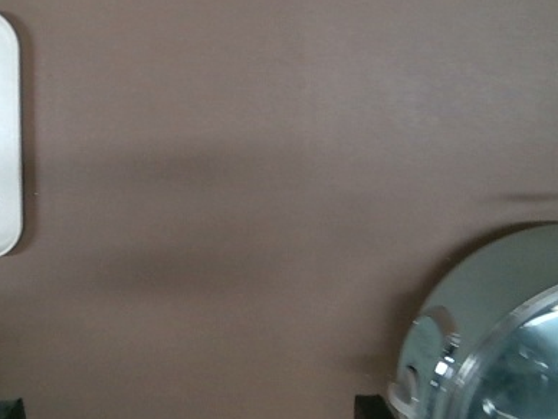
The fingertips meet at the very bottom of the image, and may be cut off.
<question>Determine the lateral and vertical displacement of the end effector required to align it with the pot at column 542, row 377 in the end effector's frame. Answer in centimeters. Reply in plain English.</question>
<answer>The in-plane displacement from the gripper axis to the pot at column 542, row 377 amounts to 24.8 cm right and 9.8 cm down.</answer>
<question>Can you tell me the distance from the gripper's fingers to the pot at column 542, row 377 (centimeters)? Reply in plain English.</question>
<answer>The Euclidean distance from the gripper fingertips to the pot is 35.5 cm.</answer>
